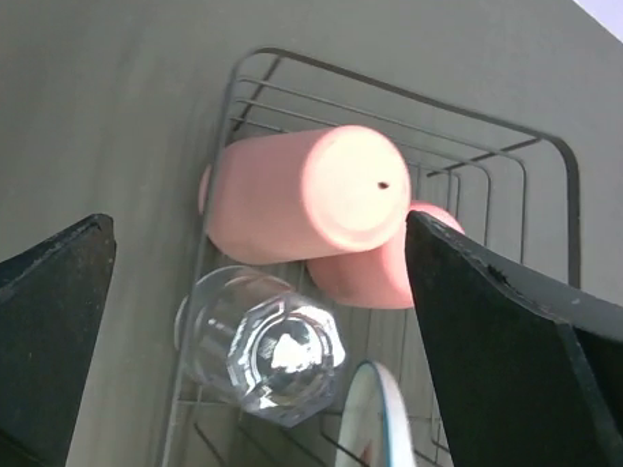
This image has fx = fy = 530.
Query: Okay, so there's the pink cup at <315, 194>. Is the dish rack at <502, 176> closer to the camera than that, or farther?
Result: farther
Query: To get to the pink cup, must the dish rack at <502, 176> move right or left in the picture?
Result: left
